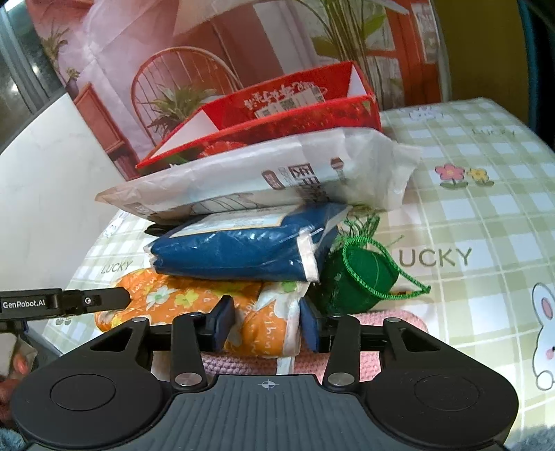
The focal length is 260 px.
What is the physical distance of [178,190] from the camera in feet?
0.658

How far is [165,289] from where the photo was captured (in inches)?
6.93

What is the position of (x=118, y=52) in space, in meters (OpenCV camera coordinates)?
(-0.454, -0.582, 0.535)

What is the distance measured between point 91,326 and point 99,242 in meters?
0.265

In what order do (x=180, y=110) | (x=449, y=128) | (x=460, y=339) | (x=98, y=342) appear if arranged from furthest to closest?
1. (x=180, y=110)
2. (x=449, y=128)
3. (x=460, y=339)
4. (x=98, y=342)

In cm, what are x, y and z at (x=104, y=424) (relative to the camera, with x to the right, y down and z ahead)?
(-3.3, 3.7, 3.5)

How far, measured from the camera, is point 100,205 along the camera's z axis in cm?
107.1

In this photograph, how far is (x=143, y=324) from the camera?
83mm

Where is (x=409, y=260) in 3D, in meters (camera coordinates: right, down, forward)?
(0.130, 0.017, 0.210)

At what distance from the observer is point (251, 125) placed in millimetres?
234

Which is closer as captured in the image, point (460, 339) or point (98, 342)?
point (98, 342)

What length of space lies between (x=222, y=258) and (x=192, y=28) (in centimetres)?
62.6

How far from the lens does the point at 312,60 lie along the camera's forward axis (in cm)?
48.9

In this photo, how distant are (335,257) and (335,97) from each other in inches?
13.20

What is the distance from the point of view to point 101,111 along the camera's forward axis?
28.90 inches

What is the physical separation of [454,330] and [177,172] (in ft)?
0.816

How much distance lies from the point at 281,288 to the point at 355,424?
0.108 meters

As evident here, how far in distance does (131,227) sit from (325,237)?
1.483ft

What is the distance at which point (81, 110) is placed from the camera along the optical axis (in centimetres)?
75.0

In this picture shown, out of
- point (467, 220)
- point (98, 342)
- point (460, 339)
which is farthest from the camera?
point (467, 220)

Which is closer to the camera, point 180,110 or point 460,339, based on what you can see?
point 460,339

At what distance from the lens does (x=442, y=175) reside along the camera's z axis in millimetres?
258

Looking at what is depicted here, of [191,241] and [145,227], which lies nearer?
[191,241]
